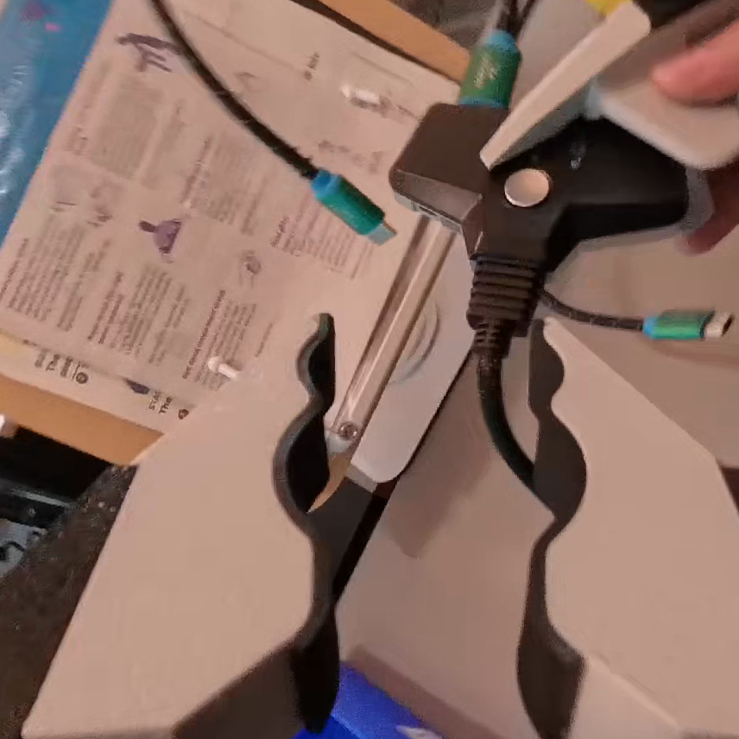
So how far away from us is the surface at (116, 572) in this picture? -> The surface at (116, 572) has a depth from the camera of 8.1 cm.
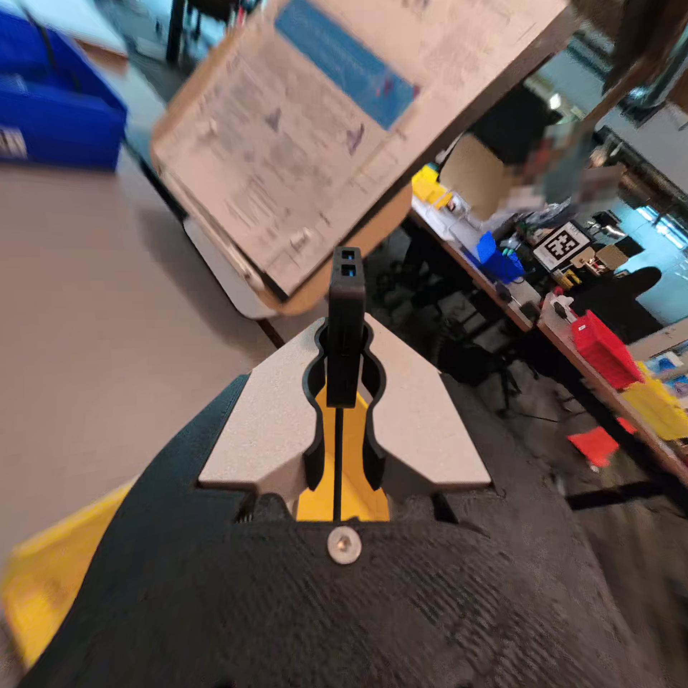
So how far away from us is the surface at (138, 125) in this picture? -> The surface at (138, 125) has a depth from the camera of 58.9 cm.
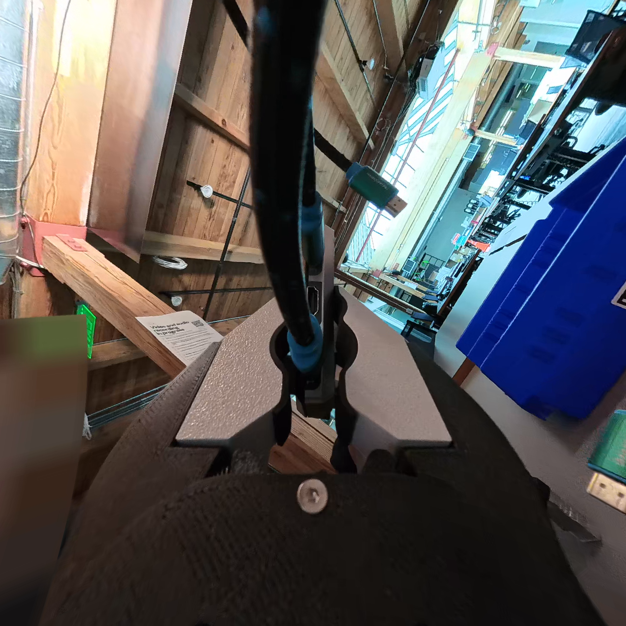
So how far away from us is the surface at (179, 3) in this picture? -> The surface at (179, 3) has a depth from the camera of 115.9 cm.
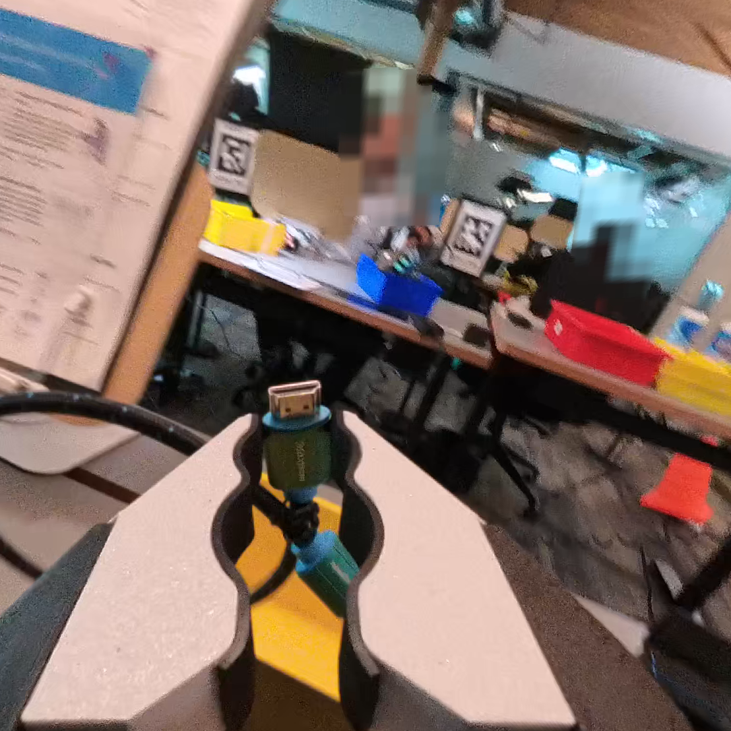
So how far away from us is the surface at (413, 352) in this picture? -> The surface at (413, 352) has a depth from the camera of 171.9 cm.
